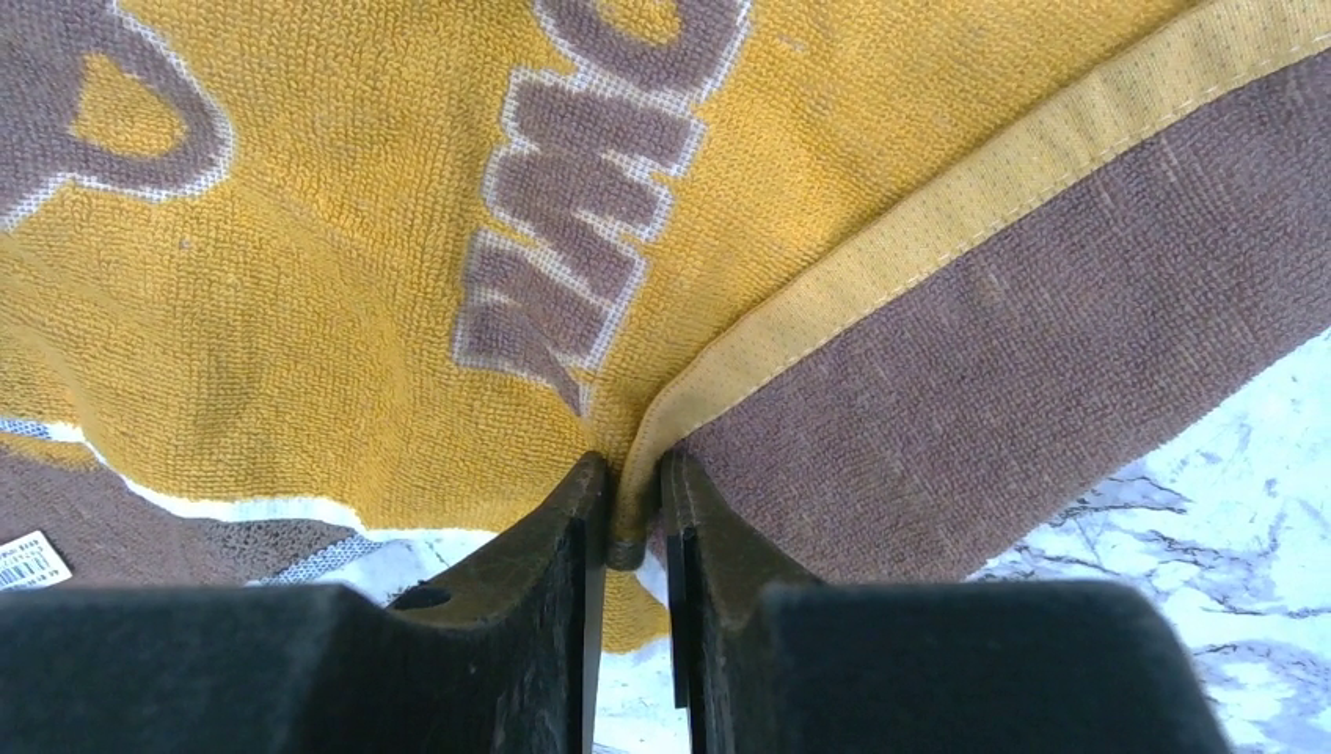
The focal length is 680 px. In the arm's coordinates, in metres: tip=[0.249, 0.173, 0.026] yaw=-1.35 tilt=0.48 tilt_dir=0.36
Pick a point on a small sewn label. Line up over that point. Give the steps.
Small sewn label: pixel (35, 569)
Spot straight below the gripper: (641, 455)
Offset right in the picture ≈ -0.170 m
Offset up in the picture ≈ -0.044 m
Picture right, in the arm's axes = (cos(yaw), sin(yaw)) = (cos(-1.35), sin(-1.35)) = (0.219, -0.976)
Picture up, in the arm's axes = (-sin(yaw), cos(yaw)) = (0.976, 0.219)
Move = offset right × picture right + offset up × picture up = -0.170 × (0.219, -0.976) + (-0.044) × (0.976, 0.219) = (-0.080, 0.156) m
New position = tip + move = (0.249, 0.173) + (-0.080, 0.156) = (0.169, 0.329) m
Distance to move = √((-0.080)² + 0.156²) = 0.175 m
Already lined up (within 0.02 m)? 0.175 ≥ 0.02, so no
